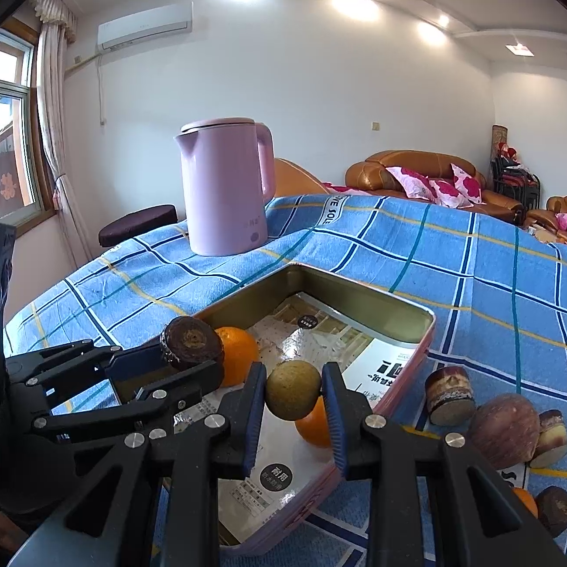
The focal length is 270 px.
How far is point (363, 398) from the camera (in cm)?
9.3
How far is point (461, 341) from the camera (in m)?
0.21
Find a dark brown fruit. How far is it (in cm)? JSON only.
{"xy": [190, 341], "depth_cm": 15.2}
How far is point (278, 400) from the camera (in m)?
0.10
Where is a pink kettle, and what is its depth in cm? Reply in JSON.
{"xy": [228, 180], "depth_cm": 35.7}
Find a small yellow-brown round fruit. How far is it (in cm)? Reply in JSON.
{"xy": [292, 392], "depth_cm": 10.4}
